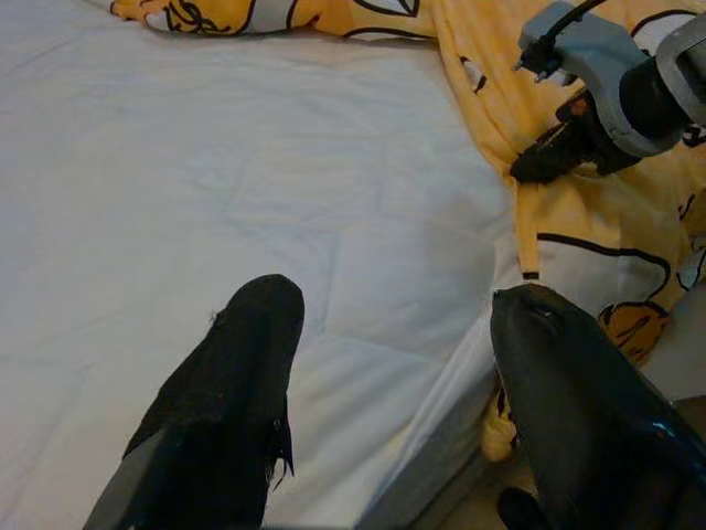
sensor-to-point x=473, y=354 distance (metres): 0.307
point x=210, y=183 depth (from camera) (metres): 0.348
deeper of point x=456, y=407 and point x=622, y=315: point x=622, y=315
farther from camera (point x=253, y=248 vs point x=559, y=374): point x=253, y=248
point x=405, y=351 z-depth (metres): 0.289
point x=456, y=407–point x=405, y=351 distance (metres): 0.063
